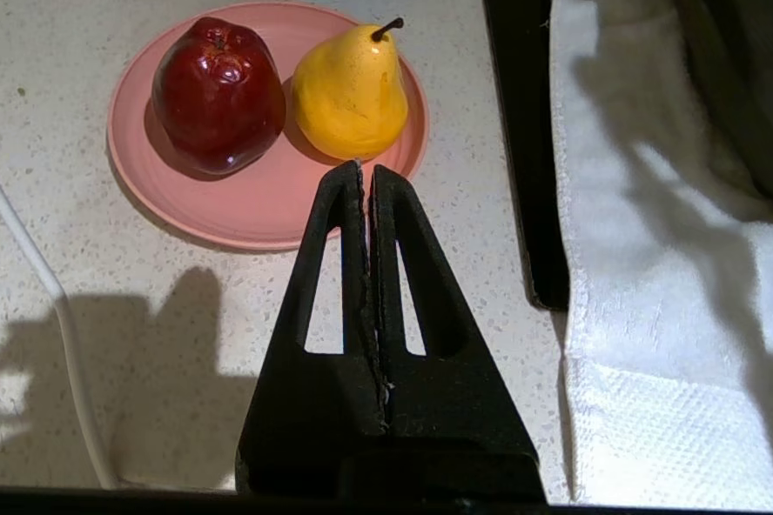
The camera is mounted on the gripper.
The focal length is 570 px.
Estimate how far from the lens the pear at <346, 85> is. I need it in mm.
317 millimeters
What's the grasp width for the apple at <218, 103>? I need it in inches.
2.8 inches
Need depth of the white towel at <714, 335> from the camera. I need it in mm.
318 millimeters
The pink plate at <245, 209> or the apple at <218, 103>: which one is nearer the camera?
the apple
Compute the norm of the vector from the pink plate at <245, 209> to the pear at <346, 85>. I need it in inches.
3.8 inches
